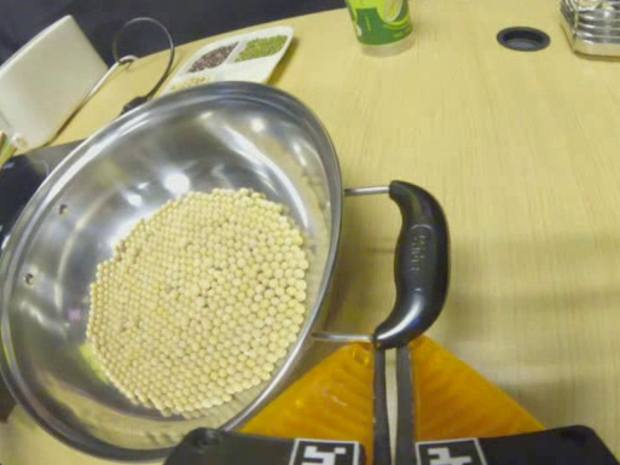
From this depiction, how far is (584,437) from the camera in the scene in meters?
0.059

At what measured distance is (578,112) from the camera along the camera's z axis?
229 millimetres

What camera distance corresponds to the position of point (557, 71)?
0.852ft

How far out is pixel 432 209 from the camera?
14.3cm

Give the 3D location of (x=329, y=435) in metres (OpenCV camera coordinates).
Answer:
(0.002, 0.059, 0.087)

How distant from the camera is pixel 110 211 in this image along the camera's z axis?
30.8 centimetres

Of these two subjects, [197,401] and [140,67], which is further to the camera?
[140,67]

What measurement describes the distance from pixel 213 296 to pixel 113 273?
105 millimetres

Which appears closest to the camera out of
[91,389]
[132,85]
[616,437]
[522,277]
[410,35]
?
[616,437]

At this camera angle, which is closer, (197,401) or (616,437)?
(616,437)

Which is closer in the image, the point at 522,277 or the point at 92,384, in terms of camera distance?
the point at 522,277

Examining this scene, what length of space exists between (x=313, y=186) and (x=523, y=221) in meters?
0.129

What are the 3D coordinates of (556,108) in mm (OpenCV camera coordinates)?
(187, -106, 239)

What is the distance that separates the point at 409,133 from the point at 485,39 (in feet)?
0.575

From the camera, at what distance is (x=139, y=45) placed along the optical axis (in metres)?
0.676

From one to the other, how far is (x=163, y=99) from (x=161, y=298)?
173mm

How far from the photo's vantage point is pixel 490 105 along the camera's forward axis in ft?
0.873

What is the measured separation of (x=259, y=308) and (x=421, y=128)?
0.189 m

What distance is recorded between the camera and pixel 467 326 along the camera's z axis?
184mm

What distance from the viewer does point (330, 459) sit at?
70mm

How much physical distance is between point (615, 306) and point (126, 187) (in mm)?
363

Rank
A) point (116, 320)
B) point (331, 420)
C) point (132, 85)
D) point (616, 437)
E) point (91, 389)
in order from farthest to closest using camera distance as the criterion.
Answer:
point (132, 85), point (116, 320), point (91, 389), point (616, 437), point (331, 420)

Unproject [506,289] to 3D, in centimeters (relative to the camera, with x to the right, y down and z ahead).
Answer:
(10.3, 3.7, 18.6)
